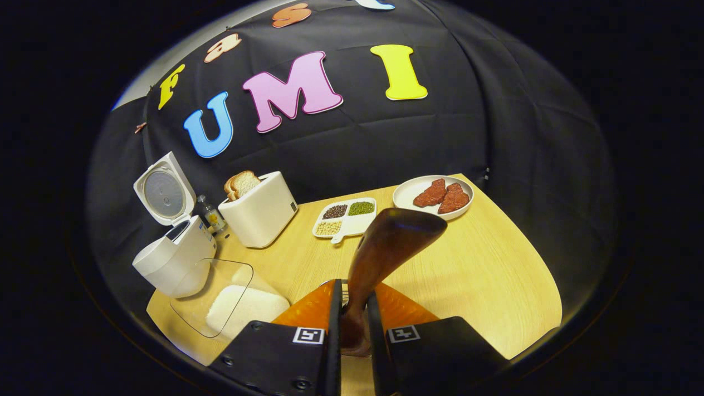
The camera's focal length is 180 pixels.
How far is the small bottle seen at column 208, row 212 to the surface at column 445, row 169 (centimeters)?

96.4cm

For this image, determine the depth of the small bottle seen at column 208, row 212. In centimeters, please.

54.5cm

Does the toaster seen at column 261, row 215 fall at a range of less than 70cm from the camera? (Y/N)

Y

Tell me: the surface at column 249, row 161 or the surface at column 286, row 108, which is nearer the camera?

the surface at column 286, row 108

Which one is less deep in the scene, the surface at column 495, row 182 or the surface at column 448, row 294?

the surface at column 448, row 294

